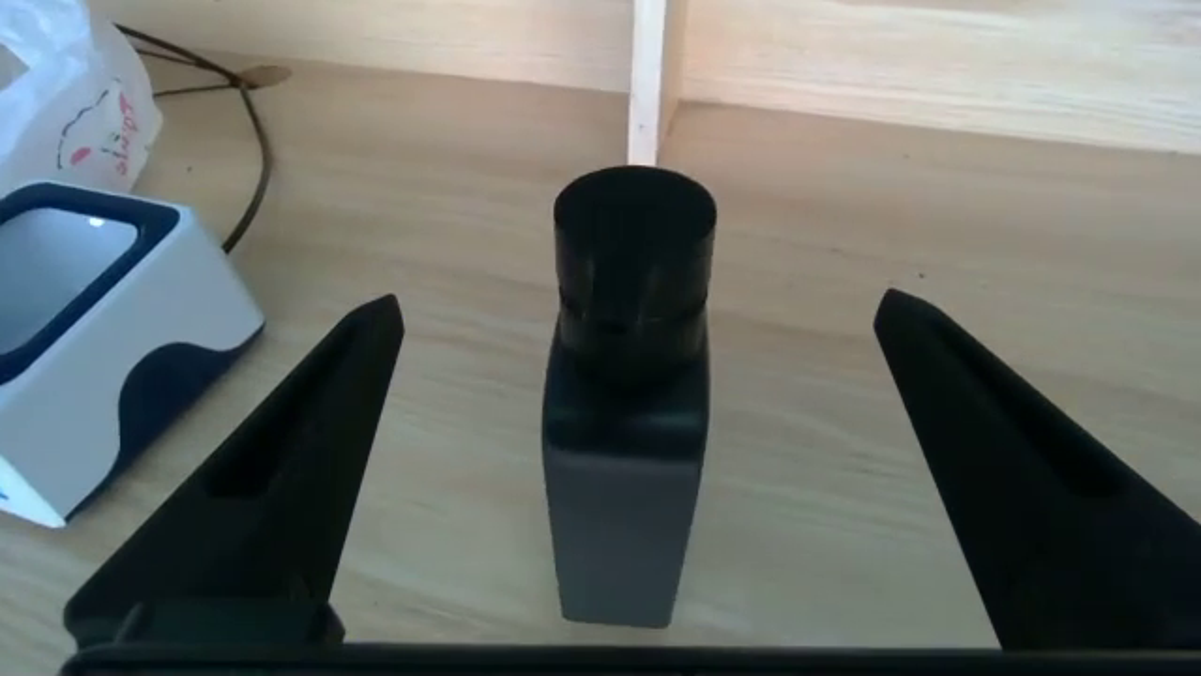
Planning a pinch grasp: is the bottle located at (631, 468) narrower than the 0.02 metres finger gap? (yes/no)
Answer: no
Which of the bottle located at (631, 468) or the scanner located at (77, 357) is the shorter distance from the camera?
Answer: bottle
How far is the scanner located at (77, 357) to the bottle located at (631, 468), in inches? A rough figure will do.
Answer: 8
